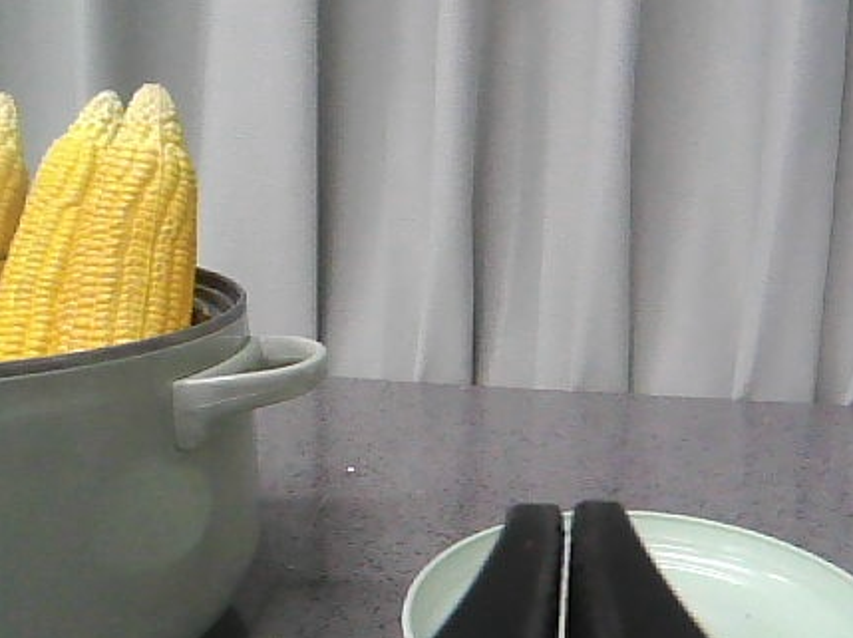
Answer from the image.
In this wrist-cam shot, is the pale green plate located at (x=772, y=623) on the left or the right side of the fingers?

right

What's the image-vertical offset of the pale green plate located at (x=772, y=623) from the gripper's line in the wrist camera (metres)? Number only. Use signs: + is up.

-0.197

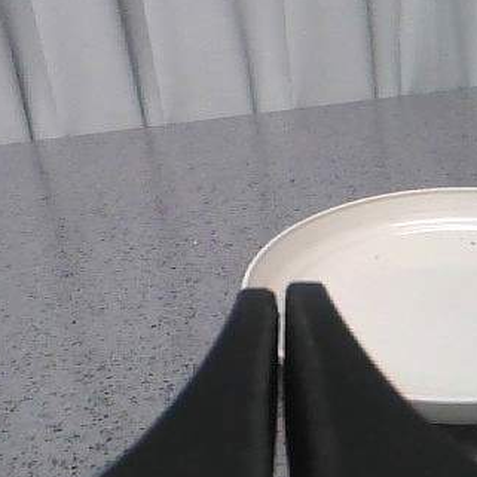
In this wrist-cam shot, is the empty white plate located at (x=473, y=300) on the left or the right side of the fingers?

right

